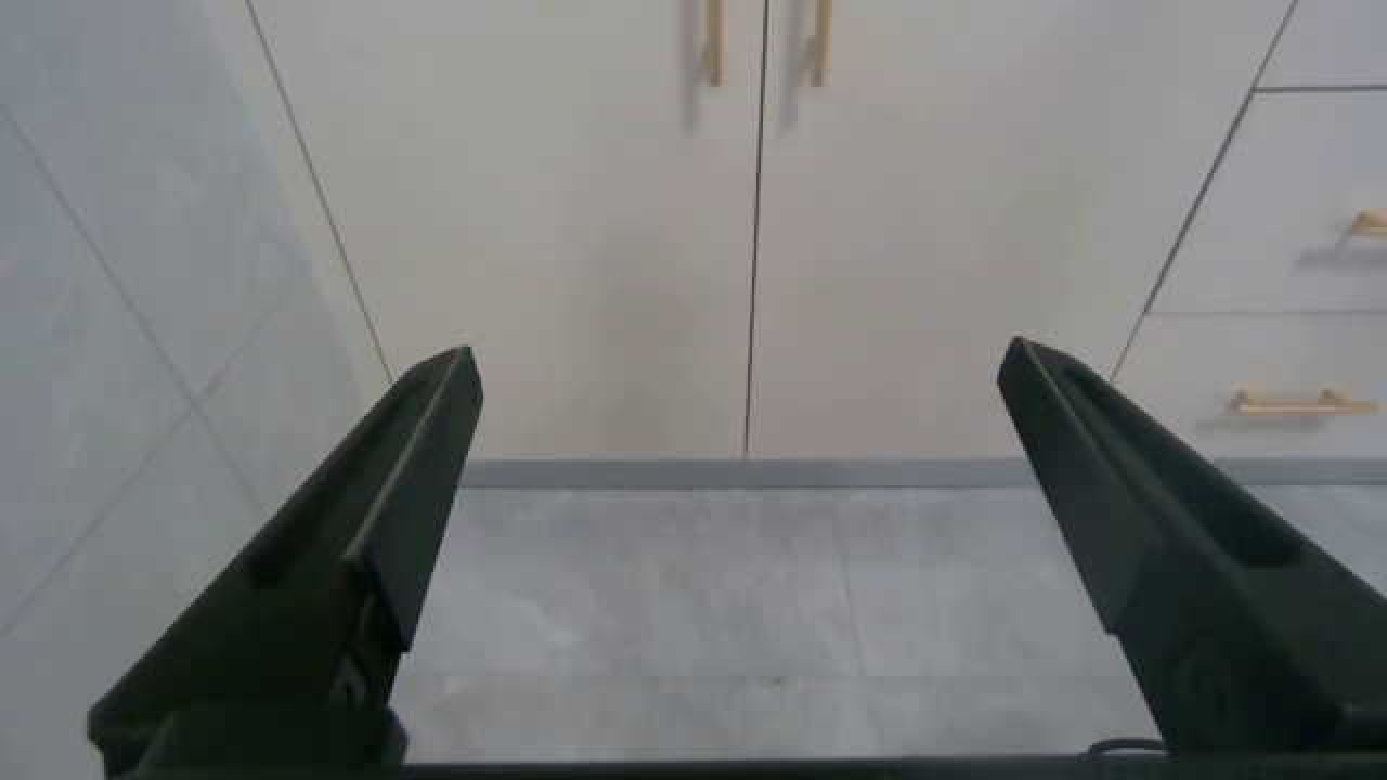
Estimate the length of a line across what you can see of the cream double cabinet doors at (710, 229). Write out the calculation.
Real span: about 80.7 cm
Opposite edges: (339, 229), (1180, 229)
Span in the image = 1180 - 339 = 841 px
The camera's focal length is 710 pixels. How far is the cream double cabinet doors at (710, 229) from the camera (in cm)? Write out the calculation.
Depth = focal length * real span / span in the image = 710 * 80.7 / 841 = 68.1 cm
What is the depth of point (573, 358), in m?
0.79
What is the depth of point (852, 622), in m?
0.85
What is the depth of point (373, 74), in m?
0.59
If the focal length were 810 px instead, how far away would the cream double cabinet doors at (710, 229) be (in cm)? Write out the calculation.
Depth = focal length * real span / span in the image = 810 * 80.7 / 841 = 77.7 cm
